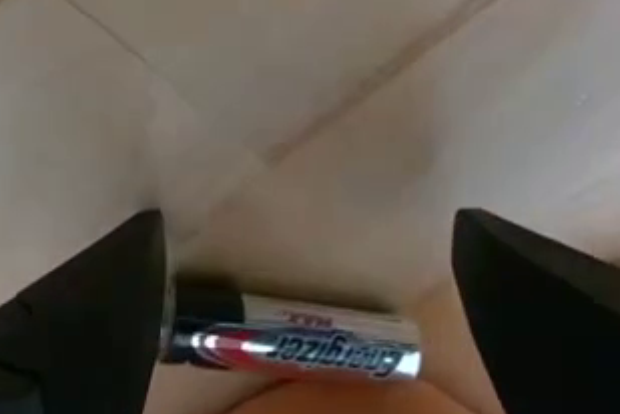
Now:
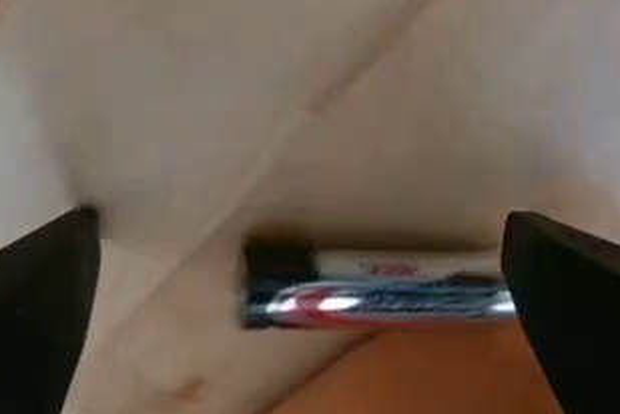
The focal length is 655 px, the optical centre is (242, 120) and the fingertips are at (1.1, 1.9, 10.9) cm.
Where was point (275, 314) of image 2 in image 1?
[194, 354]
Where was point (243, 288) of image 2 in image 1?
[169, 322]
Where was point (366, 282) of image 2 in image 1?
[284, 329]
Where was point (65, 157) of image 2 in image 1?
[13, 169]
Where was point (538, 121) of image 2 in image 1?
[466, 190]
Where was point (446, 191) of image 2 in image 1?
[370, 254]
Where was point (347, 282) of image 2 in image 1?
[267, 326]
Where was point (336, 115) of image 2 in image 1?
[289, 167]
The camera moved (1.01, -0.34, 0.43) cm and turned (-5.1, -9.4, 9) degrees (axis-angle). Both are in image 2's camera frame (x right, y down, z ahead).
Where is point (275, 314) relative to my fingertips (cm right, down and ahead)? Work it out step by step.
Match in image 1: (194, 354)
Lens distortion: small
Corrected for the turn = (194, 354) rotated by (5.1, 9.4, -9) degrees = (333, 288)
Shift in x = 333 - 275 = 58 px
Pixels from centre = 333 - 242 = 91 px
Depth = (focal length * move right - pixels from centre * move ahead) / shift = (655 * 1.01 - 91 * 0.43) / 58 = (661.55 - 39.13) / 58 = 622.42 / 58 = 10.7 cm
Right of the camera = (x - centre x) * depth / focal length = (275 - 242) * 10.7 / 655 = 0.5 cm
Down from the camera = (y - centre y) * depth / focal length = (314 - 120) * 10.7 / 655 = 3.2 cm
Offset = (right, down, depth) - fingertips = (0.5, 3.2, 10.7) - (1.1, 1.9, 10.9) = (-0.6, 1.3, -0.2) cm
Is that point where the fingertips would close? maybe
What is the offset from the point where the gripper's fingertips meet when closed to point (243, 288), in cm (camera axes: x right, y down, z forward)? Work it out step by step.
Match in image 1: (169, 322)
Lens distortion: small
Corrected for the turn = (169, 322) rotated by (5.1, 9.4, -9) degrees = (304, 260)
Shift in x = 304 - 243 = 61 px
Pixels from centre = 304 - 242 = 62 px
Depth = (focal length * move right - pixels from centre * move ahead) / shift = (655 * 1.01 - 62 * 0.43) / 61 = (661.55 - 26.66) / 61 = 634.89 / 61 = 10.4 cm
Right of the camera = (x - centre x) * depth / focal length = (243 - 242) * 10.4 / 655 = 0.0 cm
Down from the camera = (y - centre y) * depth / focal length = (288 - 120) * 10.4 / 655 = 2.7 cm
Offset = (right, down, depth) - fingertips = (0.0, 2.7, 10.4) - (1.1, 1.9, 10.9) = (-1.1, 0.8, -0.5) cm
Is that point where the fingertips would close? yes
